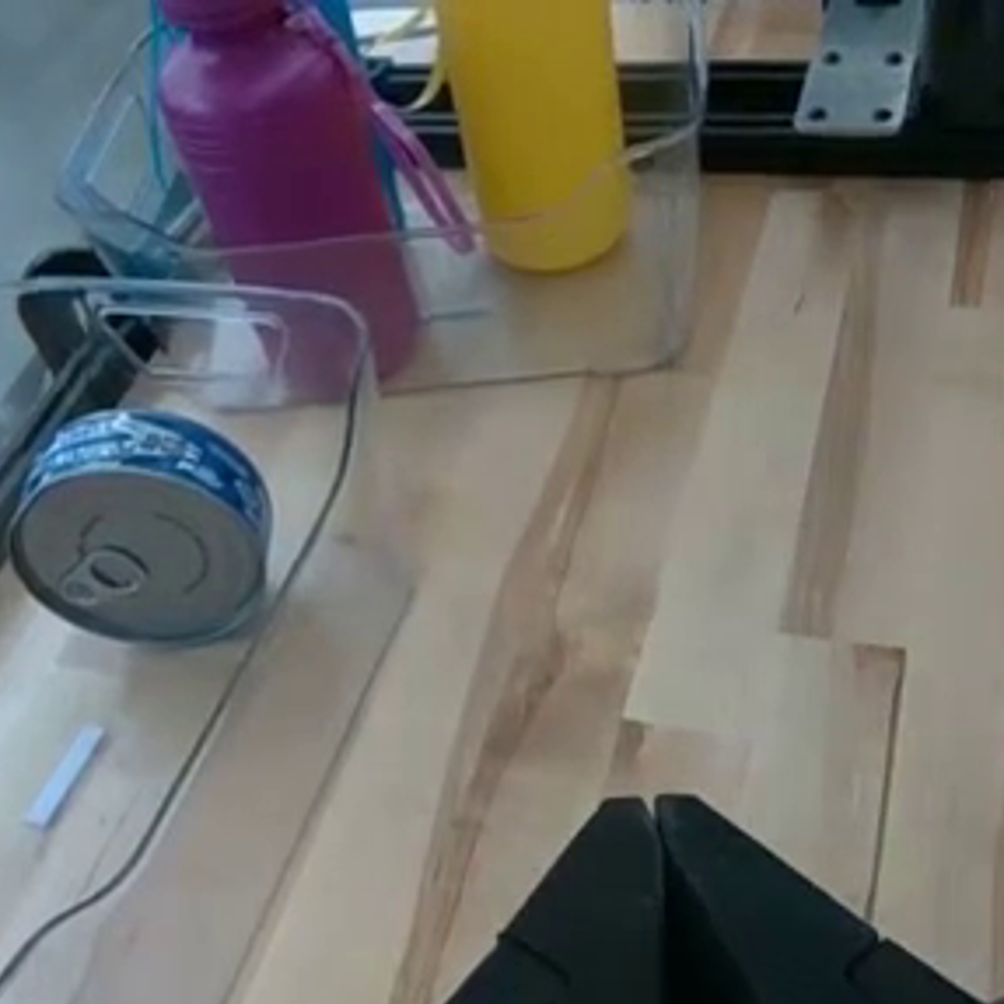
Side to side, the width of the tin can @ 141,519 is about 8 cm.
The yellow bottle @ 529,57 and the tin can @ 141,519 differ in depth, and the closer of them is the tin can.
